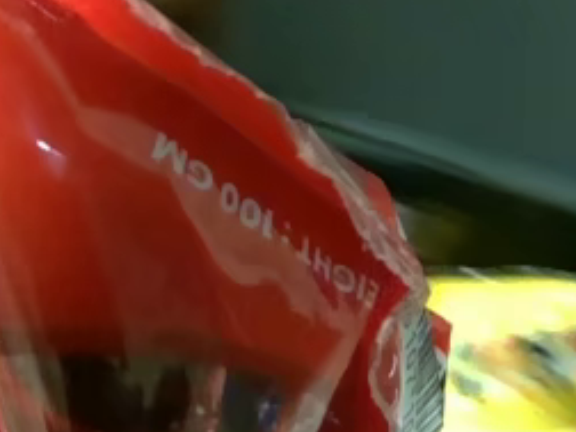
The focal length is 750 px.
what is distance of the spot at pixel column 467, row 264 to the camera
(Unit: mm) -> Its depth is about 298 mm.
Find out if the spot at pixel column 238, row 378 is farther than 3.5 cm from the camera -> Yes.
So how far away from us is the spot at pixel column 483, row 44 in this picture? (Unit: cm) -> I'd estimate 21.9 cm.
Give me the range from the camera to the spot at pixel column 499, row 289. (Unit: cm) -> Estimated at 26.6 cm.
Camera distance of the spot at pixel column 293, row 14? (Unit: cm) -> Close to 19.0 cm.
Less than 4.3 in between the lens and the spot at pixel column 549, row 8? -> No.
